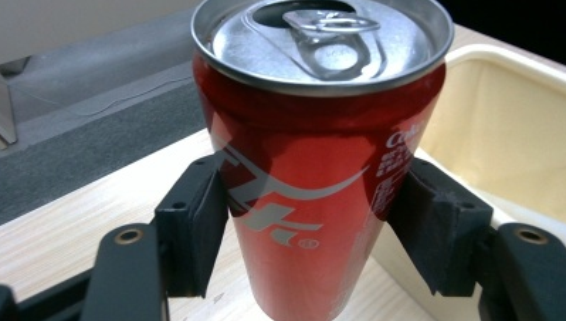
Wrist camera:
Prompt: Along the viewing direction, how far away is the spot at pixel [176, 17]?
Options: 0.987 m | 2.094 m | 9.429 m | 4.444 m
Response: 2.094 m

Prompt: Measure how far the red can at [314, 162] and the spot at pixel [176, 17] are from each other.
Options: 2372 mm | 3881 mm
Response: 2372 mm

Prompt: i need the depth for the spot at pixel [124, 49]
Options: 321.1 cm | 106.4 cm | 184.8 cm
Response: 184.8 cm

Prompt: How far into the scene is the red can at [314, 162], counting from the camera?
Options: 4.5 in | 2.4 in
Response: 2.4 in

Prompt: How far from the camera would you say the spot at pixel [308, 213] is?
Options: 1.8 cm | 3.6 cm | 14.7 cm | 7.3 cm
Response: 7.3 cm

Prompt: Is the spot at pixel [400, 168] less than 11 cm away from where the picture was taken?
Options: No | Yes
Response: Yes

